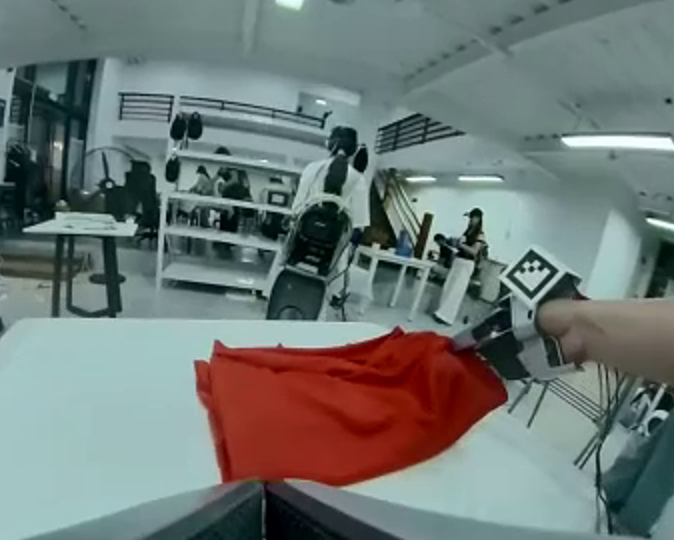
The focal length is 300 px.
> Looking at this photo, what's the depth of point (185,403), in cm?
29 centimetres
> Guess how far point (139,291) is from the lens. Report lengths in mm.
2631 millimetres
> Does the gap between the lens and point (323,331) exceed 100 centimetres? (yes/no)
No
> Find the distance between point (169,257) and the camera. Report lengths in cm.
341 centimetres
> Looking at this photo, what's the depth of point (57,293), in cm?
145 centimetres
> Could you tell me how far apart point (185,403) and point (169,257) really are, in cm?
367 centimetres
